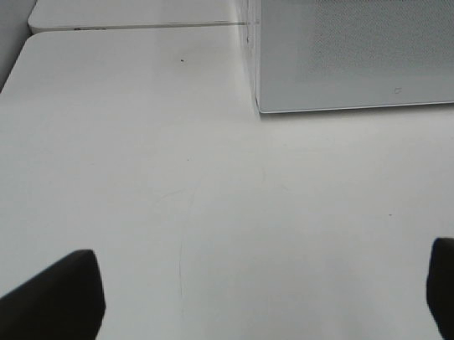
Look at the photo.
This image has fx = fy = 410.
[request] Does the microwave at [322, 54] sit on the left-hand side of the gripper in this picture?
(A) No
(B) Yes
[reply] A
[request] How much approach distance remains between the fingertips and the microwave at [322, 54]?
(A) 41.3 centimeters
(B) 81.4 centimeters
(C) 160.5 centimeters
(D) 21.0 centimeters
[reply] A
